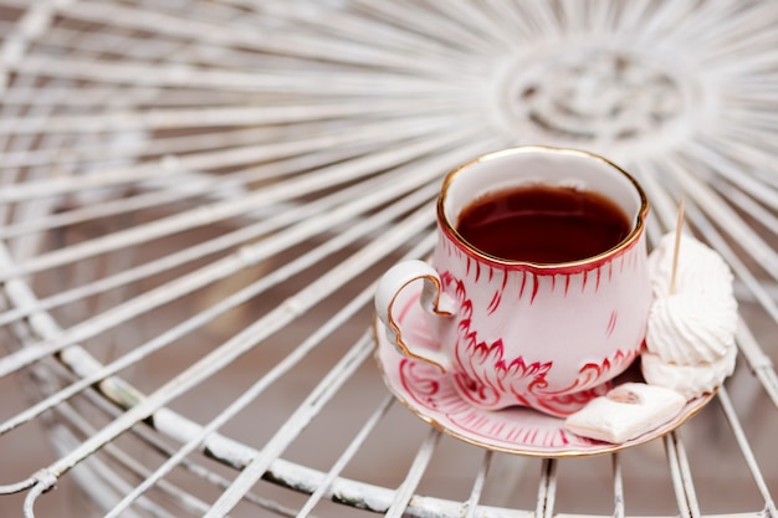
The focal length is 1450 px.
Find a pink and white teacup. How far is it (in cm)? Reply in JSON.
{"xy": [530, 278], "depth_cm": 54.9}
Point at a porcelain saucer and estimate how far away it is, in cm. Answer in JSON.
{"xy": [481, 421], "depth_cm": 57.9}
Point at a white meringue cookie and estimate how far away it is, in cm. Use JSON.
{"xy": [690, 318], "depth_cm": 57.4}
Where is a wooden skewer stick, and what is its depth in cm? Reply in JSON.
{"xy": [676, 245], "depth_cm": 58.7}
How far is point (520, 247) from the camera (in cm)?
59.9
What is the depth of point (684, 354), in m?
0.572
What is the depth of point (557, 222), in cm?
60.4
